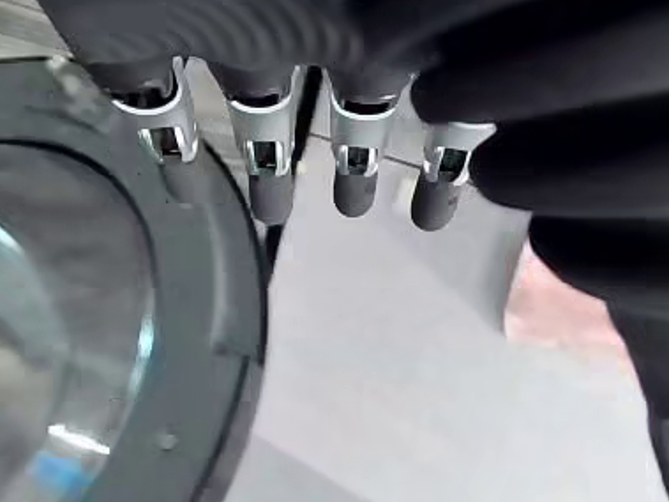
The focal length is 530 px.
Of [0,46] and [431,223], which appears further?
[0,46]

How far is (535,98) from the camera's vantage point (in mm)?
62

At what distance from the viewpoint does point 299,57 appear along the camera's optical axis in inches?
3.63

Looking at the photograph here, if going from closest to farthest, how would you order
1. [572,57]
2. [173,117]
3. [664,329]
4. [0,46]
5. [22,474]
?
[572,57]
[664,329]
[173,117]
[22,474]
[0,46]

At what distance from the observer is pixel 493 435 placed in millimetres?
805

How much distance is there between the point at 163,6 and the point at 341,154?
85mm

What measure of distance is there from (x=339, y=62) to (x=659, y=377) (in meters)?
0.09

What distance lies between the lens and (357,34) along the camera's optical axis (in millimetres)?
78

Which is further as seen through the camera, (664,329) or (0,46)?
(0,46)

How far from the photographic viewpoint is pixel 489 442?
2.637ft

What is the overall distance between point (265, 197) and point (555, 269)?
9.9 cm

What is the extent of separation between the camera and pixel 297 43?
8.7 cm

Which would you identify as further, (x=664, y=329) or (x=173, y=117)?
(x=173, y=117)

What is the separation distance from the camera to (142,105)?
0.12 metres

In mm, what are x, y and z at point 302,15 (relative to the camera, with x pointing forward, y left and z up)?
(81, 4, 34)

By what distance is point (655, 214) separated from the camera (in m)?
0.07

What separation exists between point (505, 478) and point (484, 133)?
789 millimetres

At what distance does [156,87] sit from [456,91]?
0.07 metres

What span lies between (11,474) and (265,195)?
6.69 inches

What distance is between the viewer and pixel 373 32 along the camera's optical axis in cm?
7.3

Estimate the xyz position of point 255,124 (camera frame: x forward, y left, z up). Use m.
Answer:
(0.143, 0.020, 0.033)

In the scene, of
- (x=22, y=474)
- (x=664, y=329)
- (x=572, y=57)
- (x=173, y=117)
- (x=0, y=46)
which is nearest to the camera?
(x=572, y=57)

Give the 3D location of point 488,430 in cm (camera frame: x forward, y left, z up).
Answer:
(80.9, -24.1, -28.1)
